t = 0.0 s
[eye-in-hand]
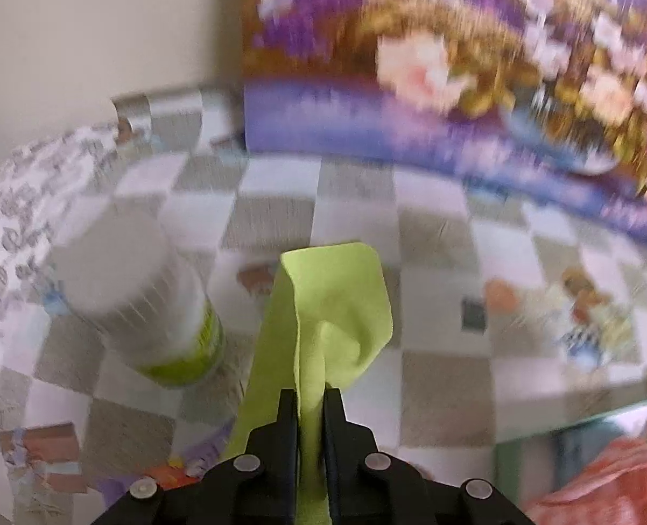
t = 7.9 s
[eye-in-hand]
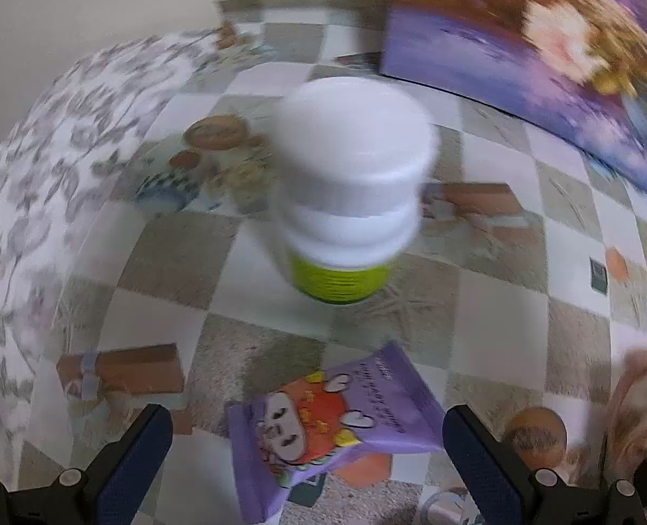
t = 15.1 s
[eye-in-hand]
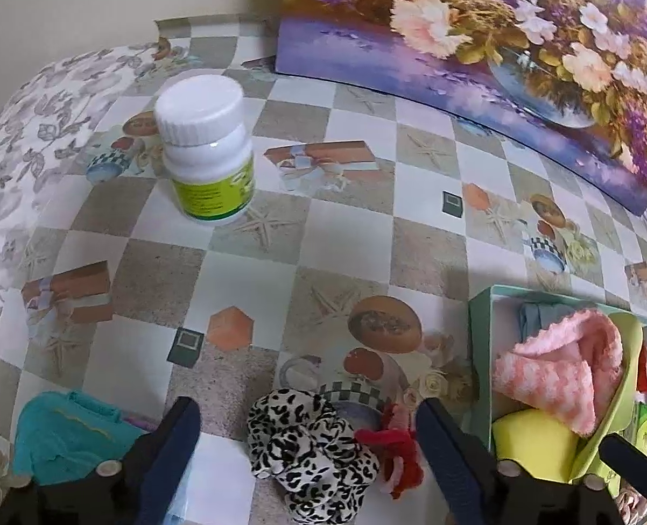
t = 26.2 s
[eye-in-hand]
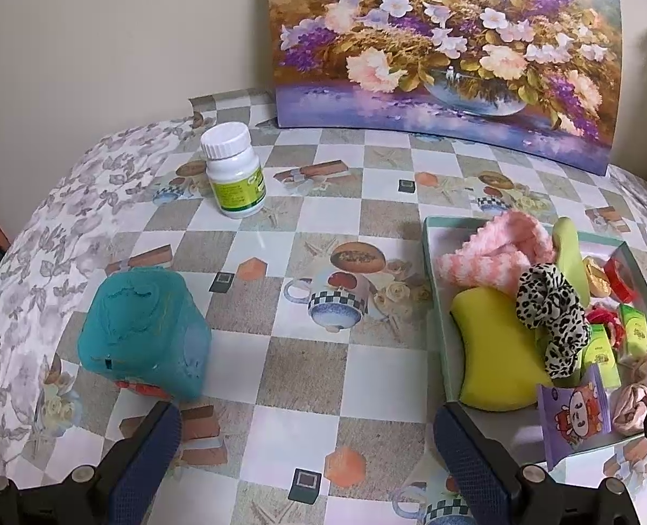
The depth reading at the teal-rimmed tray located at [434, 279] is 10.4 inches.
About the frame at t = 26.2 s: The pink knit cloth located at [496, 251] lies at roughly 10.7 inches from the camera.
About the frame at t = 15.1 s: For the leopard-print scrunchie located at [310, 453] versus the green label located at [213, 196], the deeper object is the green label.
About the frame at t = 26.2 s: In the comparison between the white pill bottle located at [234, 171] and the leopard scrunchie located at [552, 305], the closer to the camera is the leopard scrunchie.
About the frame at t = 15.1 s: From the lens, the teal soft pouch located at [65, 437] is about 3.5 inches away.
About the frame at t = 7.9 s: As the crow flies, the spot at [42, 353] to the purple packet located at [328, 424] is 7.7 inches.
